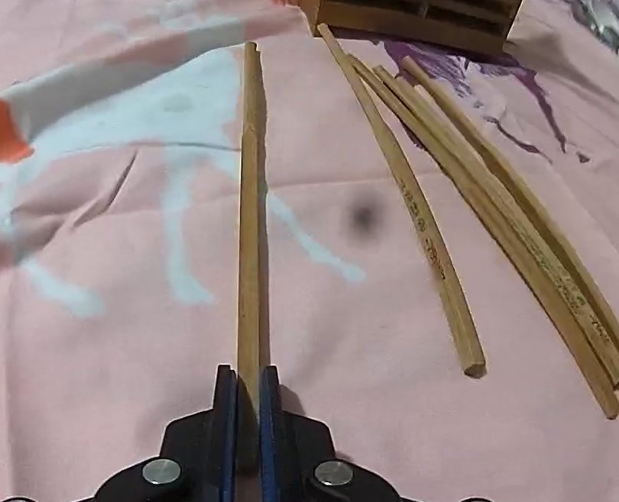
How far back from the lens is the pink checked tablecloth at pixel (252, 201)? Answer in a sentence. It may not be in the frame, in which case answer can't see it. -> can't see it
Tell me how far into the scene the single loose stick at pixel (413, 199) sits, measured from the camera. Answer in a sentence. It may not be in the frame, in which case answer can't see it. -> The distance from the camera to the single loose stick at pixel (413, 199) is 18.8 centimeters.
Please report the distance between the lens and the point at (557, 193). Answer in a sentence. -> Relative to the camera, the point at (557, 193) sits at a depth of 21.7 centimeters.
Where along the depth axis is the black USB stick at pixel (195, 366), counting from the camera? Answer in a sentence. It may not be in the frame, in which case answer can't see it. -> can't see it
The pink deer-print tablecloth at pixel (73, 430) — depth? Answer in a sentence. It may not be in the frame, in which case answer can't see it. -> The estimated depth of the pink deer-print tablecloth at pixel (73, 430) from the camera is 10.5 centimeters.
